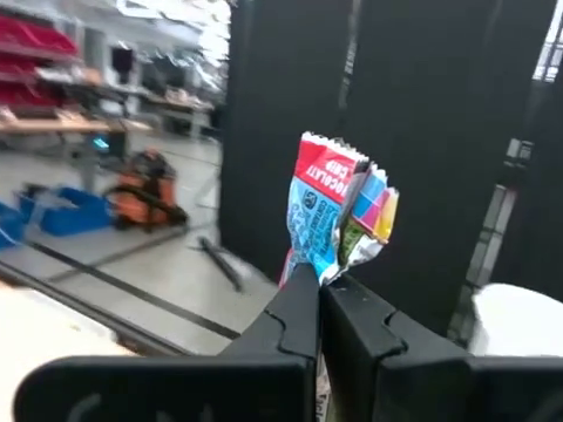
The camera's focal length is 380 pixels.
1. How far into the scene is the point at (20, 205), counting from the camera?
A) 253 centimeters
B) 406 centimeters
A
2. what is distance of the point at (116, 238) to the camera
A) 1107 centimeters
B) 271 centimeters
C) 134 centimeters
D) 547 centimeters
B
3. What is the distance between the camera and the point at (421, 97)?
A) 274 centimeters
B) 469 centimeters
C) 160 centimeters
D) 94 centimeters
C
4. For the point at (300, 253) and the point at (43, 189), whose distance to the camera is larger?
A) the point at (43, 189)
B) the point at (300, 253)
A
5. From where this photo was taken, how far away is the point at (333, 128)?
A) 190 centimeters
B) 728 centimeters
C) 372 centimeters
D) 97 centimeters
A
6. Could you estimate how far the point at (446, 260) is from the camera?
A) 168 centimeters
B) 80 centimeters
A
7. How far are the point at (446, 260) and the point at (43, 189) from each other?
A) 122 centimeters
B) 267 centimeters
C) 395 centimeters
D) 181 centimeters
B
